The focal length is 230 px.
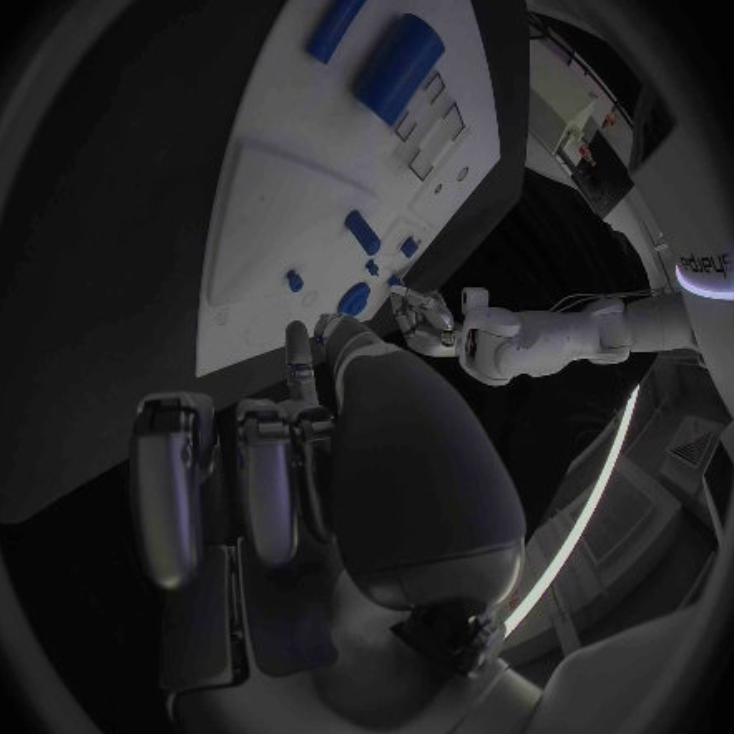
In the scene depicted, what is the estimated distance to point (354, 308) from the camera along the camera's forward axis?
1.154ft

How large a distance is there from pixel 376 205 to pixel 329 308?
16.0cm

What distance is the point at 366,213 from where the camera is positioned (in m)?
0.204

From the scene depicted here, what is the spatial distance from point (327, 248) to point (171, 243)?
5.56 inches

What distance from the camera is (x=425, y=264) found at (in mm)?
504

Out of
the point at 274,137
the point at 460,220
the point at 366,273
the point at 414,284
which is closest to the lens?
the point at 274,137

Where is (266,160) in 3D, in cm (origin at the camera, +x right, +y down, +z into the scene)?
(-5.9, -10.3, 10.6)

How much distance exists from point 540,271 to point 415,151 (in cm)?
145.1

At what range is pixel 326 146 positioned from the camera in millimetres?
134

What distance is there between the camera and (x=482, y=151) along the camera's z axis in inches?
9.70

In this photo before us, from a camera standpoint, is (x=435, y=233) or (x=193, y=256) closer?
(x=193, y=256)

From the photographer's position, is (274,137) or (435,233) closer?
(274,137)

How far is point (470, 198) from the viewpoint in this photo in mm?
367

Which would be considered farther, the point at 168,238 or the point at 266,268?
the point at 266,268

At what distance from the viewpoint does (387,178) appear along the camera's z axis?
20.1 cm

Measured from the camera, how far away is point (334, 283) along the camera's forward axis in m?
0.291

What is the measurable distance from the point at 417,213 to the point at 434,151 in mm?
96

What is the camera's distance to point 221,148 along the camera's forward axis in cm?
9.6

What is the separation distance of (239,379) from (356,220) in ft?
0.848

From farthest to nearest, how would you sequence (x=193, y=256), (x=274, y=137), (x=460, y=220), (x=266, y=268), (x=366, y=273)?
(x=460, y=220) > (x=366, y=273) > (x=266, y=268) > (x=193, y=256) > (x=274, y=137)

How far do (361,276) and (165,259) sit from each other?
0.850 ft

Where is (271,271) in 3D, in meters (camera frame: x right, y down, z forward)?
(-0.083, -0.069, 0.179)

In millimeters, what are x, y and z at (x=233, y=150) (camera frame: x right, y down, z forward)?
(-78, -107, 96)
